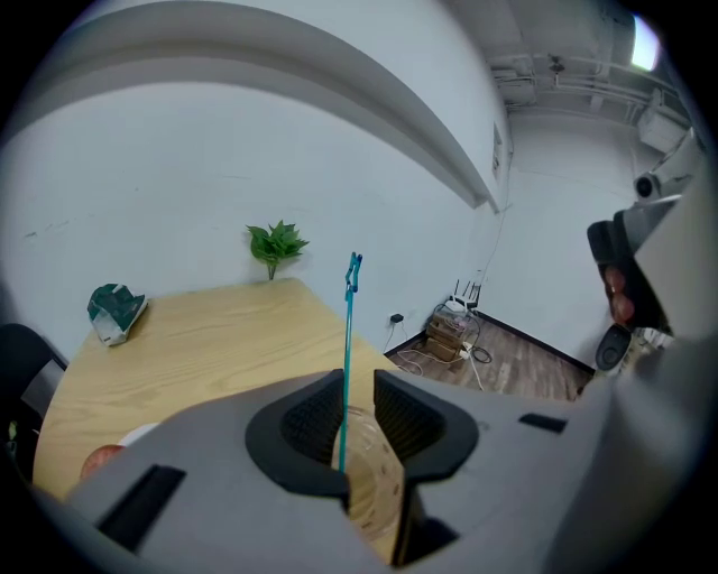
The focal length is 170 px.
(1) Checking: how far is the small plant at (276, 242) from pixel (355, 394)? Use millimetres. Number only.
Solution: 446
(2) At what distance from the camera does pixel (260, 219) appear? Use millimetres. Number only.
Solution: 445
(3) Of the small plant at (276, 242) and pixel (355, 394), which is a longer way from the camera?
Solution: small plant at (276, 242)
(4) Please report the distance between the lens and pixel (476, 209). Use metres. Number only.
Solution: 1.508
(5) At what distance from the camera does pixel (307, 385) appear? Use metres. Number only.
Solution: 0.081
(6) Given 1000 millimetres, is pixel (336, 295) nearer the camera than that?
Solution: Yes.
